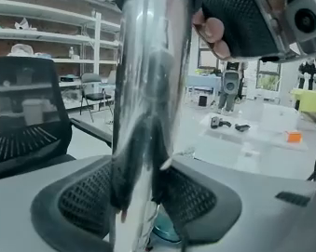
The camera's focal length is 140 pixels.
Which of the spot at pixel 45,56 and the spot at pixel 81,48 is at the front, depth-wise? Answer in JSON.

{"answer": "spot at pixel 45,56"}

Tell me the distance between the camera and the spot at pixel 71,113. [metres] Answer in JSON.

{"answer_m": 2.46}

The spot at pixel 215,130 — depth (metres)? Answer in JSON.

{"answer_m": 1.42}

